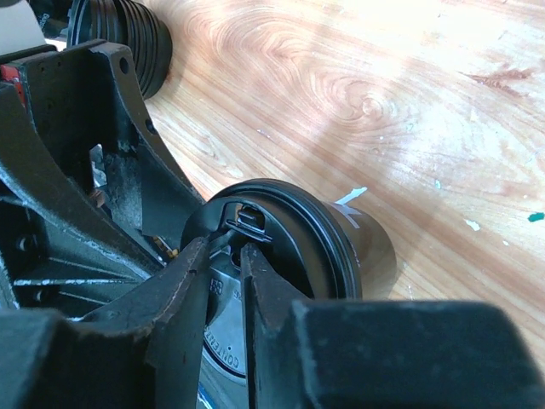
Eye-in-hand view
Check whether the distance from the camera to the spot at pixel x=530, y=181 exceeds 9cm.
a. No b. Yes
b.

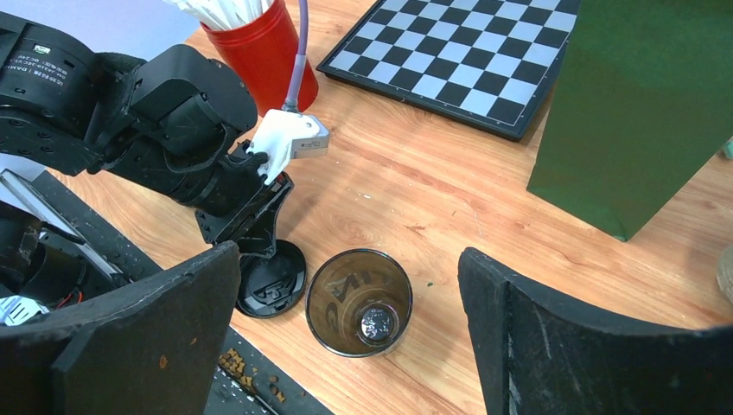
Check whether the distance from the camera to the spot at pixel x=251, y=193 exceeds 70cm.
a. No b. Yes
a.

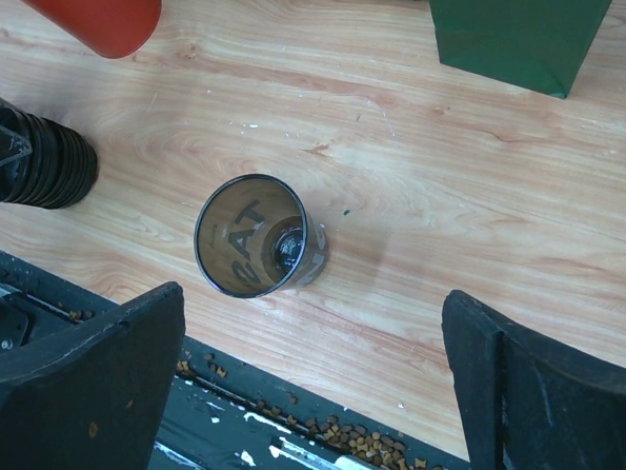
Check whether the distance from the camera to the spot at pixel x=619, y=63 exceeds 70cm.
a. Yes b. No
b.

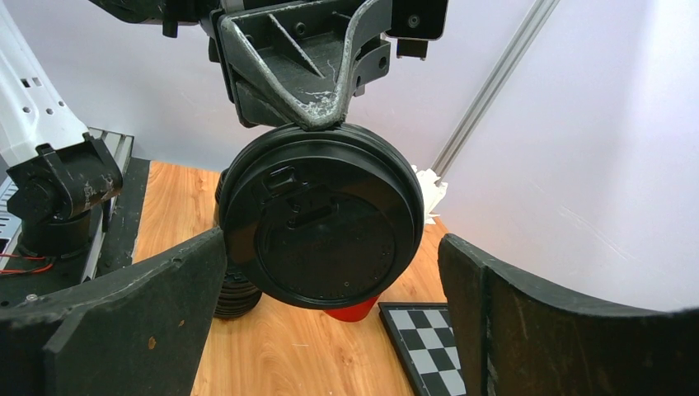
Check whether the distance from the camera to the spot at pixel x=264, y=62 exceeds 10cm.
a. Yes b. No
a.

